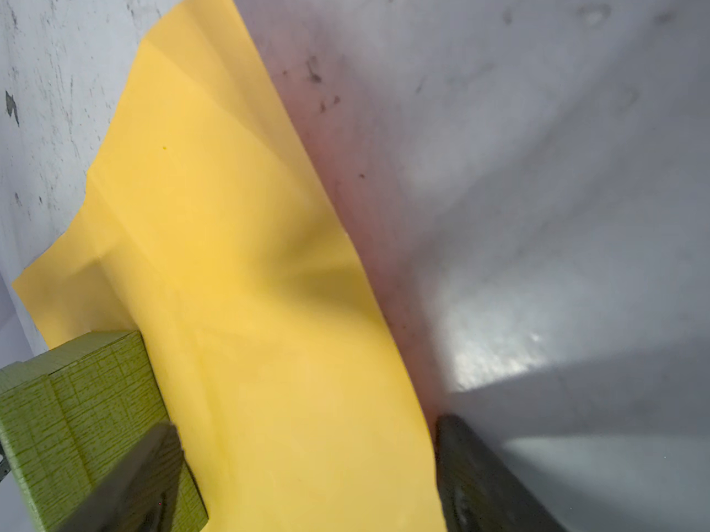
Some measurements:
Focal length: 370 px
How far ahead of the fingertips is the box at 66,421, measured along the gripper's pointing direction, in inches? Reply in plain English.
Depth-wise, along the approach, the box at 66,421 lies in front of the fingers by 3 inches.
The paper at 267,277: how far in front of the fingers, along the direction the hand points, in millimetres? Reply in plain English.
The along-axis distance from the fingertips to the paper at 267,277 works out to 32 millimetres.
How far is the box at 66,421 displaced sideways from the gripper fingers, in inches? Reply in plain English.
Measured sideways from the fingers, the position of the box at 66,421 is 5 inches left.
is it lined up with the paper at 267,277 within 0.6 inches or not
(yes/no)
no
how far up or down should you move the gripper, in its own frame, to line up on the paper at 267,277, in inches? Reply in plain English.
The up/down move of the end effector in its own frame that lines it up with the paper at 267,277 is 1 inch up.
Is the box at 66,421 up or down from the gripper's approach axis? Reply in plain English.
For pointing at the box at 66,421, the required vertical shift in the tool frame is down.
